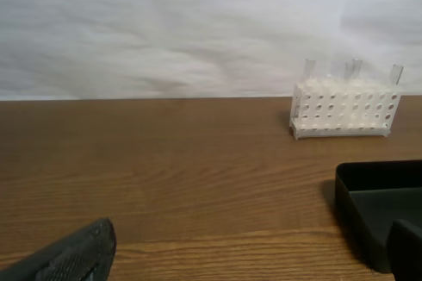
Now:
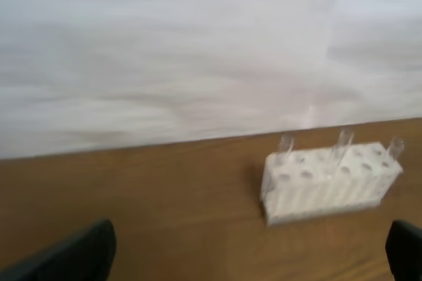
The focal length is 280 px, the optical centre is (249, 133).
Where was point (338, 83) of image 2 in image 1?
[350, 52]
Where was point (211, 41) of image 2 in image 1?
[254, 8]
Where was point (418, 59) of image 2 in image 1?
[415, 35]
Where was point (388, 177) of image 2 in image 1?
[393, 97]
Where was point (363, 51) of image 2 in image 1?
[369, 24]
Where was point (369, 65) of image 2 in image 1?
[375, 37]
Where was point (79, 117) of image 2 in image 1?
[153, 65]
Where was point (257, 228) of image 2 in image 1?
[287, 140]
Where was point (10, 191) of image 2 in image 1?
[97, 114]
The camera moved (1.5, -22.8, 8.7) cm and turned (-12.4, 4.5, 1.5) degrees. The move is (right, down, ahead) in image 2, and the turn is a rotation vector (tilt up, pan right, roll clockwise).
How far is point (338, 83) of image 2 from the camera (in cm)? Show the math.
Match in image 1: (350, 52)
Lens distortion: small
Without the rotation = (350, 52) rotated by (12.4, -4.5, -1.5) degrees = (331, -19)
Parallax in y = -19 - 83 = -102 px
Pixels from centre = -19 - 133 = -152 px
Depth = (focal length * move down - pixels from centre * move ahead) / parallax = (280 * (-22.8) - (-152) * 8.7) / (-102) = (-6384 - (-1322.4)) / (-102) = -5061.6 / (-102) = 49.6 cm
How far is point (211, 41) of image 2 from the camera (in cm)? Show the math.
Match in image 1: (254, 8)
Lens distortion: small
Without the rotation = (254, 8) rotated by (12.4, -4.5, -1.5) degrees = (226, -74)
Parallax in y = -74 - 41 = -115 px
Pixels from centre = -74 - 133 = -207 px
Depth = (focal length * move down - pixels from centre * move ahead) / parallax = (280 * (-22.8) - (-207) * 8.7) / (-115) = (-6384 - (-1800.9)) / (-115) = -4583.1 / (-115) = 39.9 cm
